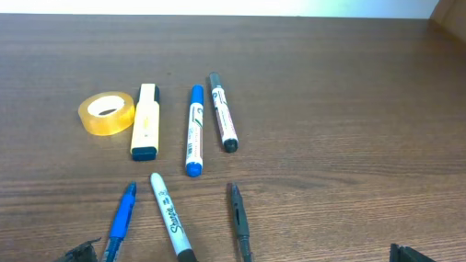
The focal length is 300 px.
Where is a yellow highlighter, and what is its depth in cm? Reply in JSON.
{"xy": [145, 125], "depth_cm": 31.1}
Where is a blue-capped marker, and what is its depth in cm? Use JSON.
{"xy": [195, 117], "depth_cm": 32.9}
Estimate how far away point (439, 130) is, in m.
0.37
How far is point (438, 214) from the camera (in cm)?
28.1
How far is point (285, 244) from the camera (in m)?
0.25
